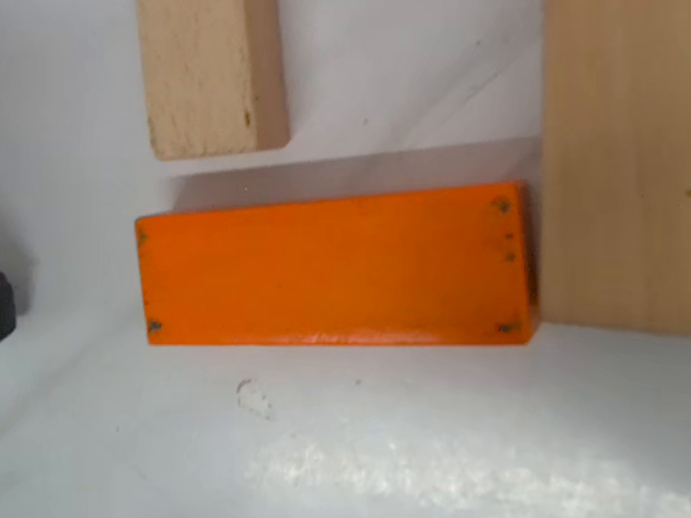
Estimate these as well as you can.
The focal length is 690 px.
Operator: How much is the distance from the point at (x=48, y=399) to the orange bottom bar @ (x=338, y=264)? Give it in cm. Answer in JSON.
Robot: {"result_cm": 10.6}
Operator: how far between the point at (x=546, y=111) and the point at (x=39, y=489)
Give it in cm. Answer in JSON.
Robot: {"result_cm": 17.4}
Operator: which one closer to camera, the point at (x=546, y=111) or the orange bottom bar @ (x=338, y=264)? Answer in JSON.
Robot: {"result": "point at (x=546, y=111)"}
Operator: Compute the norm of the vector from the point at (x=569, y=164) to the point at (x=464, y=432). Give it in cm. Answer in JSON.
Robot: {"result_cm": 6.2}
